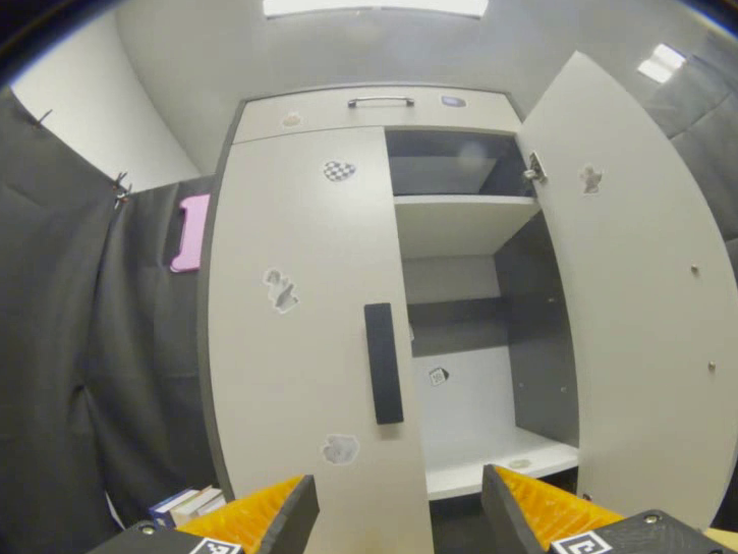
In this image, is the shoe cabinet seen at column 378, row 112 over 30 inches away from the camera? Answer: nope
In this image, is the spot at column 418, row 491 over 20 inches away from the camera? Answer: nope
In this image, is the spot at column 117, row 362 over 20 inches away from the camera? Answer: yep
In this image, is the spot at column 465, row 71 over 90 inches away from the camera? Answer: nope
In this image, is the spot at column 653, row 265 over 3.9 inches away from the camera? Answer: yep
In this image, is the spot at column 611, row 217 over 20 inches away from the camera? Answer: nope
